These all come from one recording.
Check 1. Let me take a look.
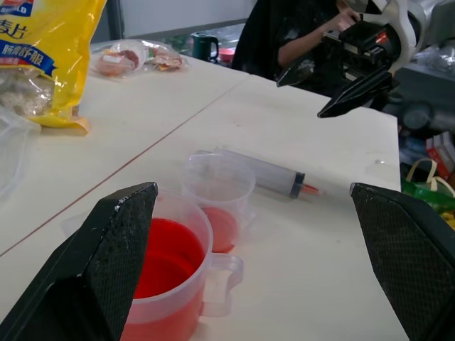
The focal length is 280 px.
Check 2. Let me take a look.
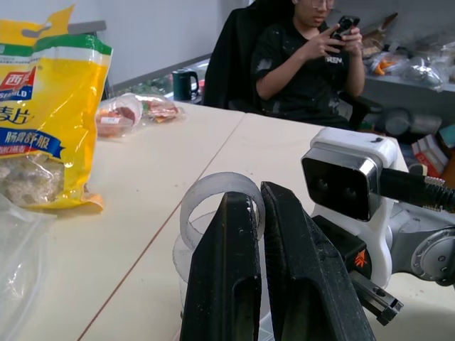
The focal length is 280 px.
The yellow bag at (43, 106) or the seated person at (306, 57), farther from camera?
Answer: The seated person.
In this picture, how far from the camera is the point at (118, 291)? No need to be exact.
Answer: 31 cm.
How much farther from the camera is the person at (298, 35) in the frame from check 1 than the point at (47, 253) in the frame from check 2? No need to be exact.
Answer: 76 cm.
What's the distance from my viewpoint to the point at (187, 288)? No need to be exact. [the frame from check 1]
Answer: 17 cm.
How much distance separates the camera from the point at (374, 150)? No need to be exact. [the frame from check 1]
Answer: 52 cm.
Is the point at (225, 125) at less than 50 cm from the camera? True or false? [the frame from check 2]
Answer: False.
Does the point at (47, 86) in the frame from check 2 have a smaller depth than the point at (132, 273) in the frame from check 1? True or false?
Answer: False.
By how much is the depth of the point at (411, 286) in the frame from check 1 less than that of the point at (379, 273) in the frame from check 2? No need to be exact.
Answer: 10 cm.
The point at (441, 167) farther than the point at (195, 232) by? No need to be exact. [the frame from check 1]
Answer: 109 cm.
